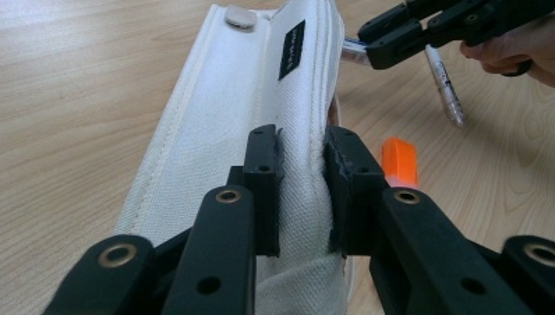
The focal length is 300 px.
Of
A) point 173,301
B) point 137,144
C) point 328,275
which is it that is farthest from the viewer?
point 137,144

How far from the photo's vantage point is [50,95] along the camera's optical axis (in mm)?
187

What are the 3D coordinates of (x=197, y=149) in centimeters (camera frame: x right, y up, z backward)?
(-4.9, 0.5, -18.5)

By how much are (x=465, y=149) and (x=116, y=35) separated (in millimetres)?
307

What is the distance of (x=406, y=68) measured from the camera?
0.32 meters

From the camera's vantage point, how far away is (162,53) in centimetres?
23.5

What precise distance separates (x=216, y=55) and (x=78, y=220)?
14.6 centimetres

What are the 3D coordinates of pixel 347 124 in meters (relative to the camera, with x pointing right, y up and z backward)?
(0.057, 0.026, -0.244)

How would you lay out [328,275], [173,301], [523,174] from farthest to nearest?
[523,174]
[328,275]
[173,301]

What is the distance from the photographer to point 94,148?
0.572 feet

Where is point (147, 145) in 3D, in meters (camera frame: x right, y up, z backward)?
(-0.079, 0.007, -0.185)

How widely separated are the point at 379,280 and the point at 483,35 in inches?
7.91

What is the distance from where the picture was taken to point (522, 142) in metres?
0.30

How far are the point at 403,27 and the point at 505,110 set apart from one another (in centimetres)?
19.8

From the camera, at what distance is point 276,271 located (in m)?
0.10

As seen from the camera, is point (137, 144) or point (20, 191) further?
point (137, 144)

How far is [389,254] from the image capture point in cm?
7.5

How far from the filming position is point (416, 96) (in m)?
0.30

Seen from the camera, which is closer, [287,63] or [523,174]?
[287,63]

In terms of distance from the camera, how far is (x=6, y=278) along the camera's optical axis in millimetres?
130

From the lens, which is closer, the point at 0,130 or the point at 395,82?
the point at 0,130

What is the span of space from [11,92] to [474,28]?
0.29 metres

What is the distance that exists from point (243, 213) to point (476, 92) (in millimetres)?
362
